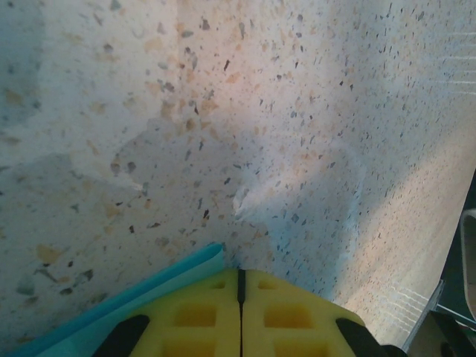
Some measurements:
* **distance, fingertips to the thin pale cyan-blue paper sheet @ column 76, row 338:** 5 centimeters
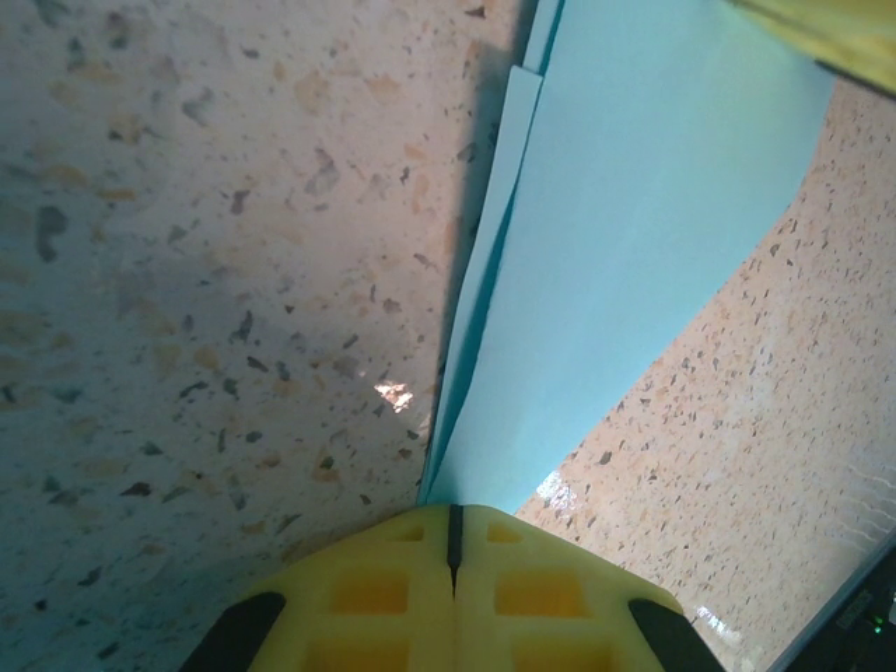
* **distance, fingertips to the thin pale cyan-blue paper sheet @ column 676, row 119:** 8 centimeters
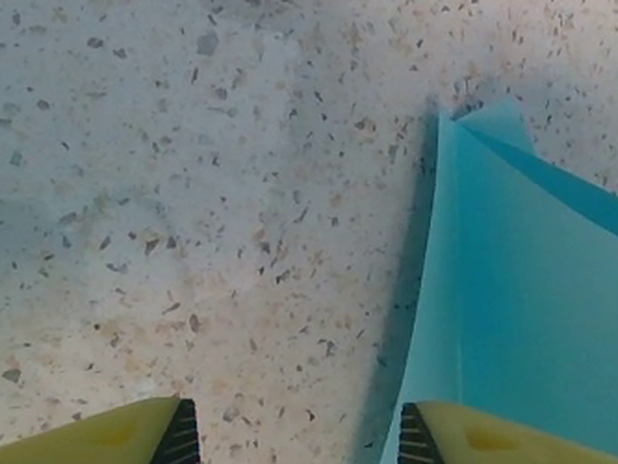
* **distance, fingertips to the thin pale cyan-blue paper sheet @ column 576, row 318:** 10 centimeters
